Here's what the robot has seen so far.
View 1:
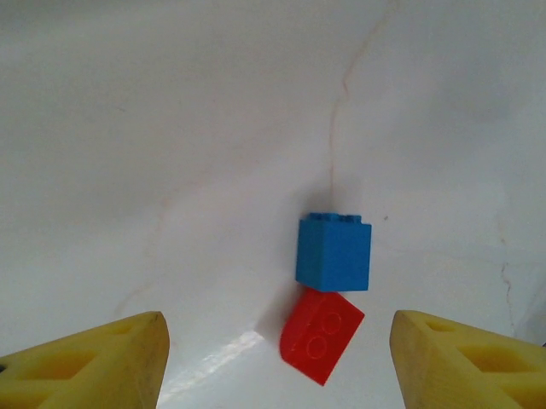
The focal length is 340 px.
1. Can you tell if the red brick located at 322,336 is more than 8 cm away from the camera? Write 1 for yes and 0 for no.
1
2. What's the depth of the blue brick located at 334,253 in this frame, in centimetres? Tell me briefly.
18.3 cm from the camera.
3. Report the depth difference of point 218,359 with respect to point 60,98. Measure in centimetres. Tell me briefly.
Close to 2.8 cm.
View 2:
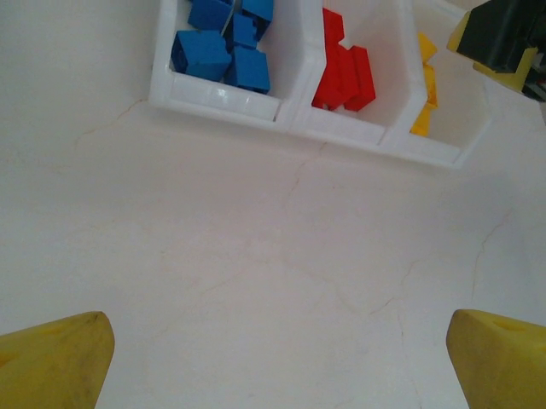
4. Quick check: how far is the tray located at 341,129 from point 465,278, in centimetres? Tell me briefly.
roughly 25.0 cm
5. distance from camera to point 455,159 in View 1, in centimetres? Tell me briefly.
26.2 cm from the camera.
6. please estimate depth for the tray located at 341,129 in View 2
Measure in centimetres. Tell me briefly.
Depth: 32.2 cm.
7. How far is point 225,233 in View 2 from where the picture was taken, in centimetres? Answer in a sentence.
That's 28.4 cm.
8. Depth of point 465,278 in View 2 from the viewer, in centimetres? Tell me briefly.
Roughly 40.7 cm from the viewpoint.
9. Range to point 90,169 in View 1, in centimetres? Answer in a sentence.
It's 16.6 cm away.
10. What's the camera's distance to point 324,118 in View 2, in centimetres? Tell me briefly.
Maybe 31.0 cm.
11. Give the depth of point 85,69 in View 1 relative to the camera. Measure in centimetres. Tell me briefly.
Approximately 16.5 cm.
